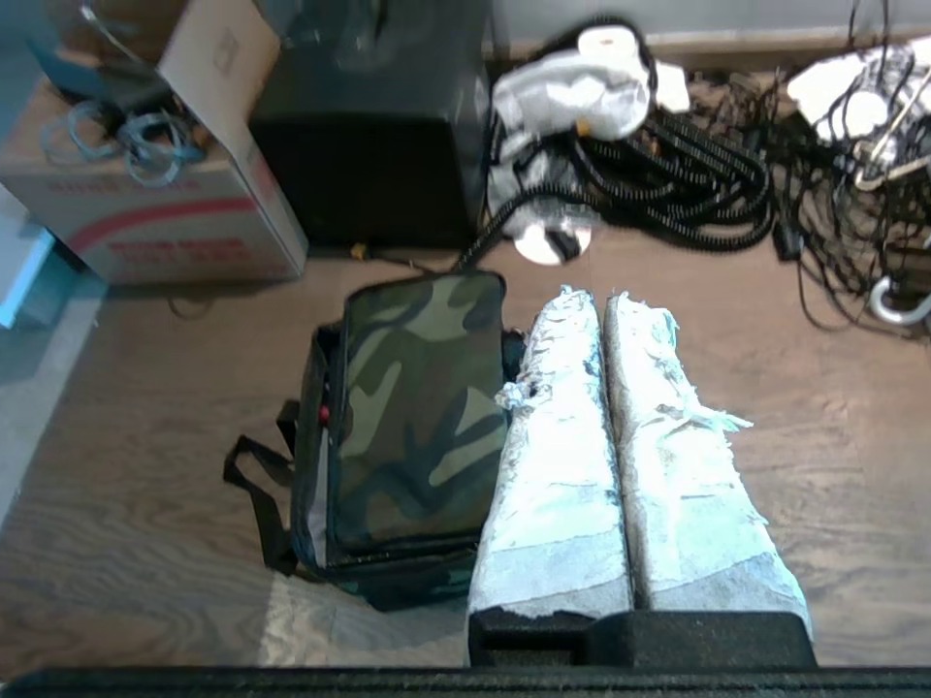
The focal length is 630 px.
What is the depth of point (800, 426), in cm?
74.6
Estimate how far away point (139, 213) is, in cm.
76.5
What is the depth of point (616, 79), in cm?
95.0
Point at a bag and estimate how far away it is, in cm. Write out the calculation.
Position in the image: (394, 428)
Edges: (331, 582), (411, 278)
Size in the image = sqrt((411 - 331)^2 + (582 - 278)^2) = 314 px
True size ≈ 31.5 cm
Distance from the camera = focal length * true size / size in the image = 630 * 31.5 / 314 = 63.2 cm
